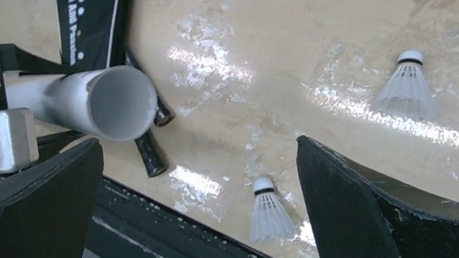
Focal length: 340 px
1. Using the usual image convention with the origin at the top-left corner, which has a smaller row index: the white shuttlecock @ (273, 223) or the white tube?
The white tube
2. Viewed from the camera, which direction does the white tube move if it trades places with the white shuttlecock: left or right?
Right
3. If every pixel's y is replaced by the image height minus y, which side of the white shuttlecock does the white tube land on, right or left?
Left
